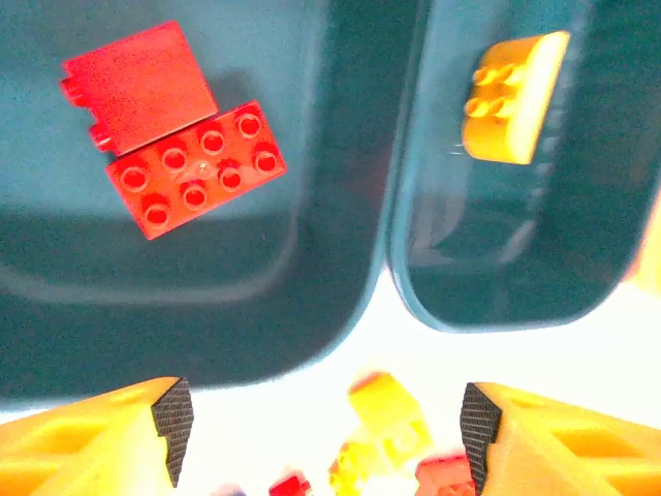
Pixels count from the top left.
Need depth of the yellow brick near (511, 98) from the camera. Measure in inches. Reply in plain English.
Somewhere near 7.8 in.

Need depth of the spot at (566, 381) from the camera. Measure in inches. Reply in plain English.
Somewhere near 13.3 in.

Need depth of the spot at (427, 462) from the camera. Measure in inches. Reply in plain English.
Somewhere near 11.5 in.

